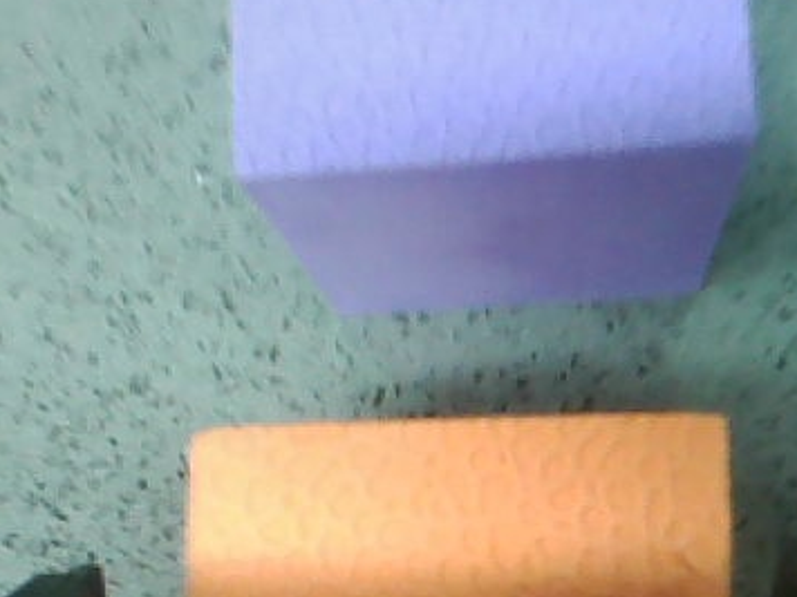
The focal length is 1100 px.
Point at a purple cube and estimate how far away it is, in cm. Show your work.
Location: (495, 92)
Opposite edges: (236, 105), (753, 105)
Size in pixels = 753 − 236 = 517 px
Physical size ≈ 6.0 cm
Depth = focal length × physical size ÷ size in pixels = 1100 × 6.0 ÷ 517 = 12.8 cm
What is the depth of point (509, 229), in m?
0.15
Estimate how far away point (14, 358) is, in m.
0.20
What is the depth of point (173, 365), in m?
0.19
